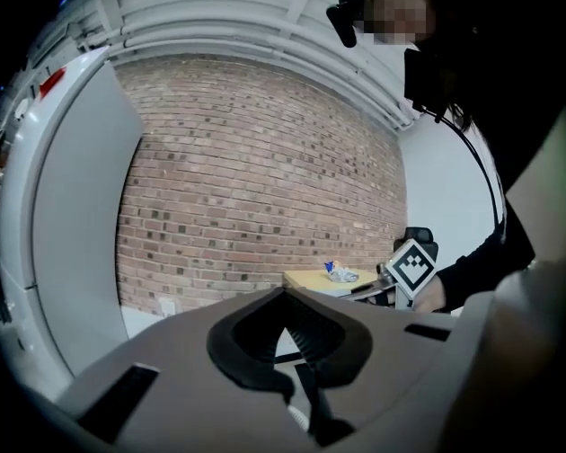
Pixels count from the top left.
So how far is the spot at (262, 252) from the spot at (202, 169) (centimeters)? A rough figure will do. Digits only.
=> 60
Between the spot at (221, 273) and the spot at (339, 102), which is further from where the shot was taken?
=> spot at (339, 102)
distance from camera to the spot at (234, 224) (centimeters)? A rough figure will do. Digits only.
=> 74
Tell me how far into the scene the spot at (309, 277) sits, measured from the camera. Use centimeters. A rough figure will do. Digits only.
=> 72
How far back from the lens is the spot at (202, 169) (centimeters)? A rough figure will do. Digits only.
=> 68
How far are the spot at (221, 273) and the spot at (309, 277) from each other (centimeters)? A rough figure will do. Digits only.
=> 50
Give the depth of the spot at (262, 252) relative to the camera. Use centimeters. A rough figure will do. Digits only.
=> 79
How far back from the lens is the spot at (251, 109) (centimeters)? A rough figure will do. Digits only.
=> 76
